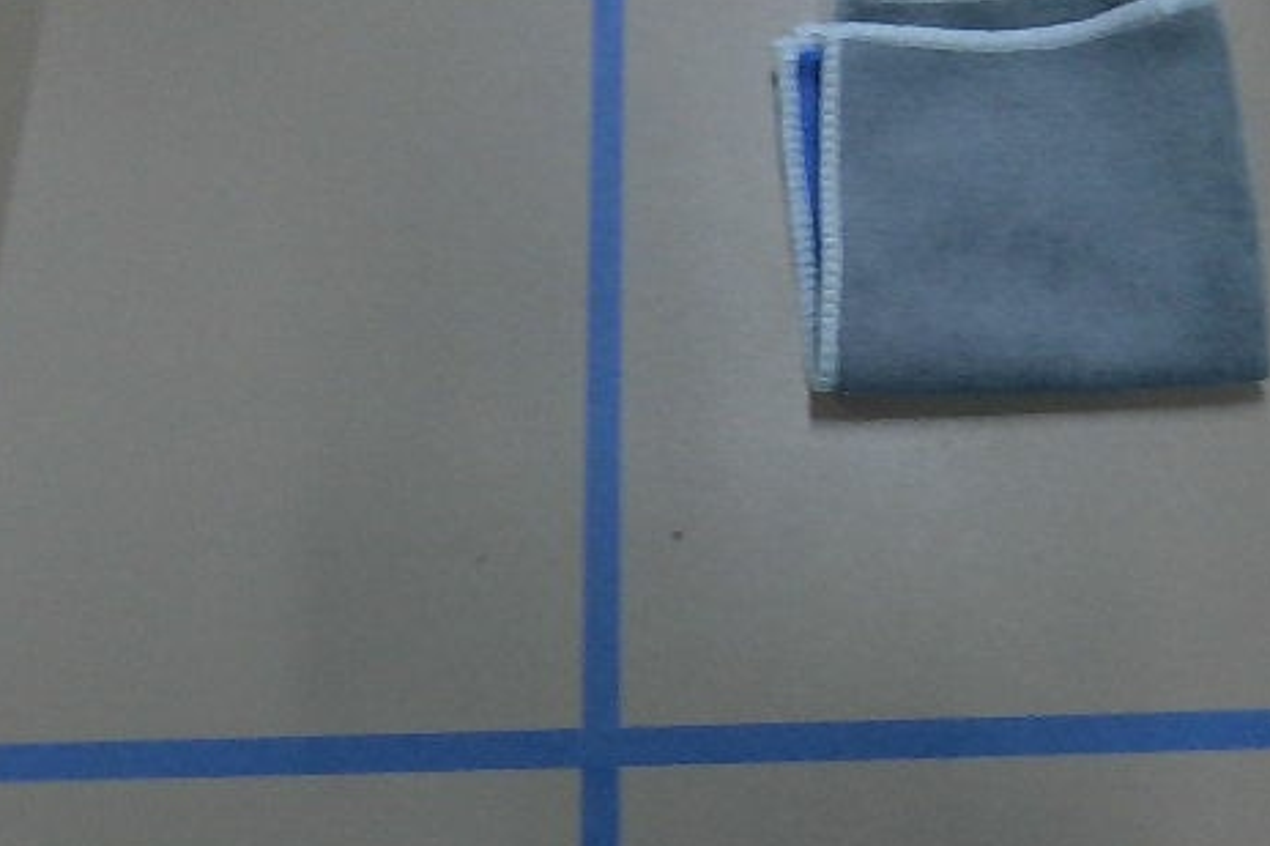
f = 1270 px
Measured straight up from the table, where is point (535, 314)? Relative to the table, the height of point (535, 314) is 0.0 centimeters.
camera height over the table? The camera is 33.0 centimeters above the table.
